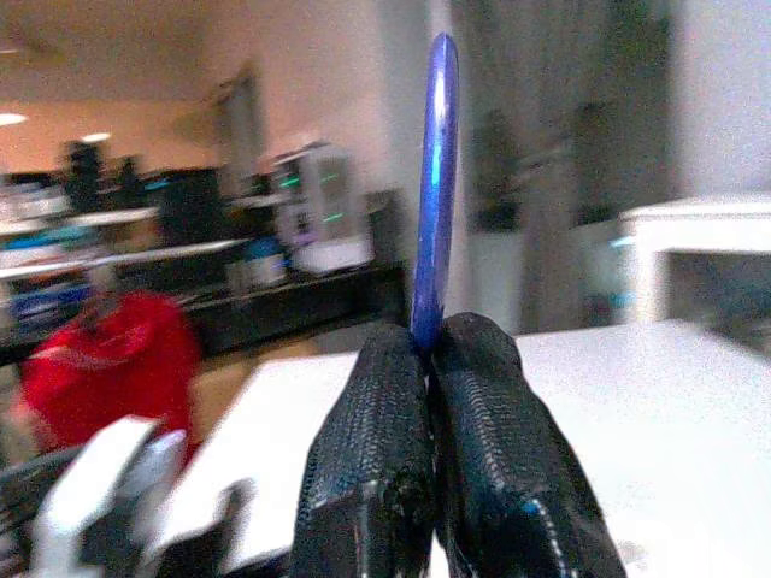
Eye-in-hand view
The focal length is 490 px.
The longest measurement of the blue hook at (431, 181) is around 2.2in.
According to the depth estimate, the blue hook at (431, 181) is 3.1in from the camera.
